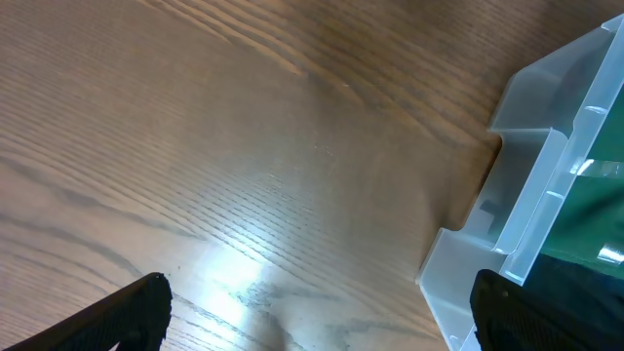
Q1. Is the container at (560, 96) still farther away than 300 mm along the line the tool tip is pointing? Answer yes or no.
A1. no

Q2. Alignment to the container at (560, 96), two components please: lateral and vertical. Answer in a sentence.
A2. I'd say 190 mm right and 21 mm up.

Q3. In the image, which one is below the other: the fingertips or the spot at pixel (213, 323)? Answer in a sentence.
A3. In the image, the spot at pixel (213, 323) is below the fingertips.

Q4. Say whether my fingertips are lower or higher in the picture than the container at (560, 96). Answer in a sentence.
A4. In the picture, the fingertips appear lower than the container at (560, 96).

